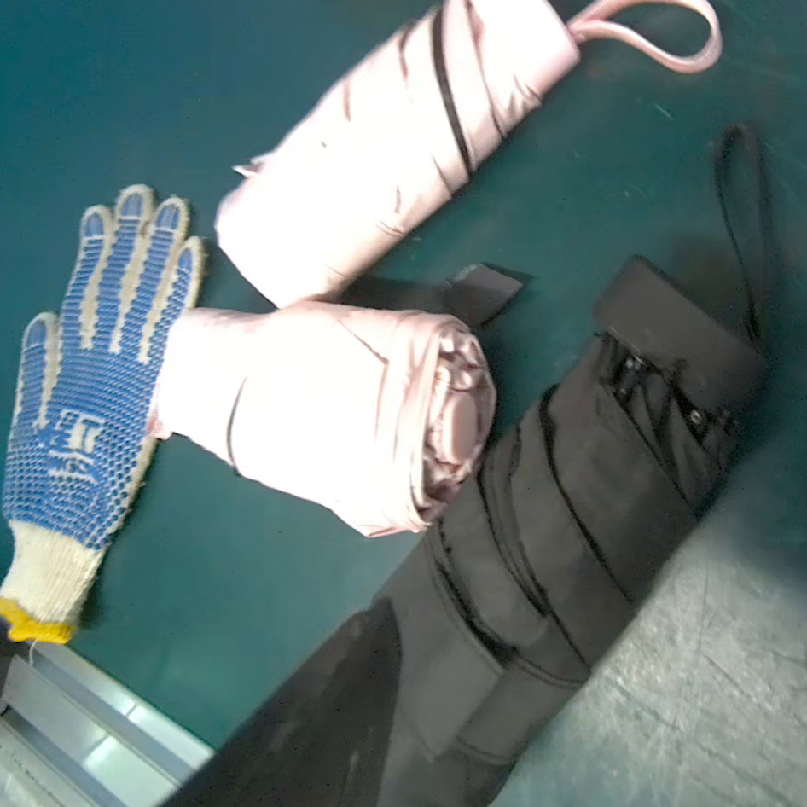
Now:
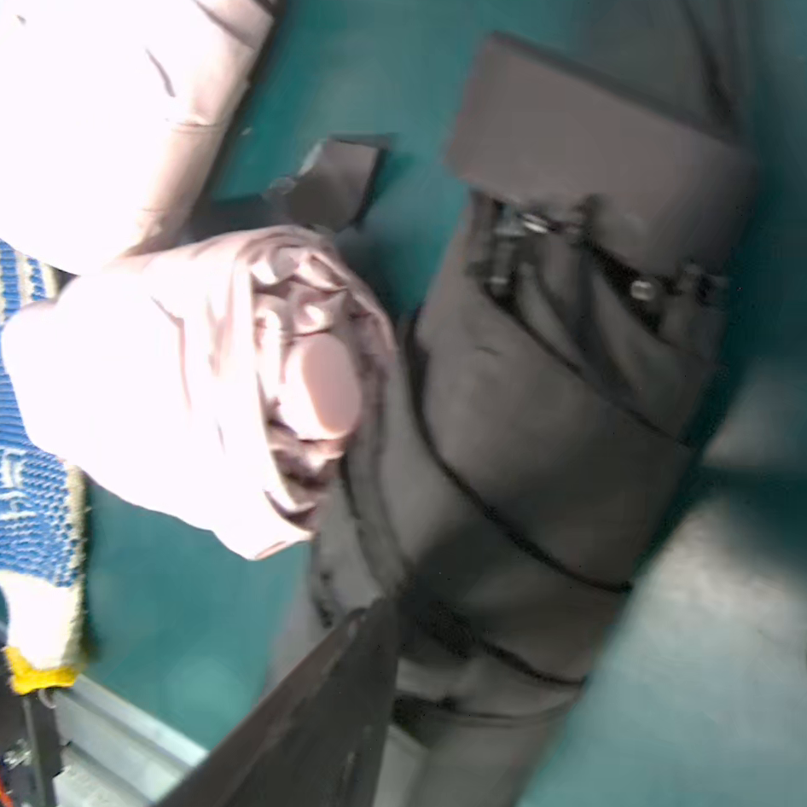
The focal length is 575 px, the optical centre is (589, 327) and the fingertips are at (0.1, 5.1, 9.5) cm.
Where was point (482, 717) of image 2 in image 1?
[536, 669]
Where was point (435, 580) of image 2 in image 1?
[536, 560]
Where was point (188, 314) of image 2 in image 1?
[393, 357]
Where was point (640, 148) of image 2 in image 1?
[711, 341]
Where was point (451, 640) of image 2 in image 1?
[536, 602]
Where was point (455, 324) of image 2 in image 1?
[589, 408]
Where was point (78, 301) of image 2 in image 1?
[286, 325]
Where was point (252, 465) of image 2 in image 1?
[407, 468]
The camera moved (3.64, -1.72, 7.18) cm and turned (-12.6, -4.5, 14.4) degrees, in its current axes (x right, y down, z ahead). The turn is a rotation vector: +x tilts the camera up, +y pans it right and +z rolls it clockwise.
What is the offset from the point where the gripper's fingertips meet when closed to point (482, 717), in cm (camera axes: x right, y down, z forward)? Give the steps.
In image 1: (536, 669)
Lens distortion: small
With the camera's turn undone = (536, 669) rotated by (12.6, 4.5, -14.4) degrees = (647, 514)
Parallax in y = 514 - 717 = -203 px
Pixels from centre = 514 - 327 = 187 px
Depth = (focal length · move down - pixels from centre · move ahead) / parallax = (575 · (-1.72) - 187 · 7.18) / (-203) = (-989 - 1342.66) / (-203) = -2331.66 / (-203) = 11.5 cm
Right of the camera ≈ -2.1 cm
Down from the camera ≈ 7.3 cm
Offset = (right, down, depth) - fingertips = (-2.1, 7.3, 11.5) - (0.1, 5.1, 9.5) = (-2.2, 2.2, 2.0) cm
Would closing now pinch that exact spot? no
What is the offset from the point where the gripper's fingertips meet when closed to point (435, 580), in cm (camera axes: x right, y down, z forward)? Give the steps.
In image 1: (536, 560)
Lens distortion: small
With the camera's turn undone = (536, 560) rotated by (12.6, 4.5, -14.4) degrees = (623, 424)
Parallax in x = 623 - 435 = 188 px
Pixels from centre = 623 - 589 = 34 px
Depth = (focal length · move right - pixels from centre · move ahead) / parallax = (575 · 3.64 - 34 · 7.18) / 188 = (2093 - 244.12) / 188 = 1848.88 / 188 = 9.8 cm
Right of the camera ≈ -2.6 cm
Down from the camera ≈ 4.1 cm
Offset = (right, down, depth) - fingertips = (-2.6, 4.1, 9.8) - (0.1, 5.1, 9.5) = (-2.7, -1.0, 0.3) cm
Would closing now pinch that exact spot? maybe
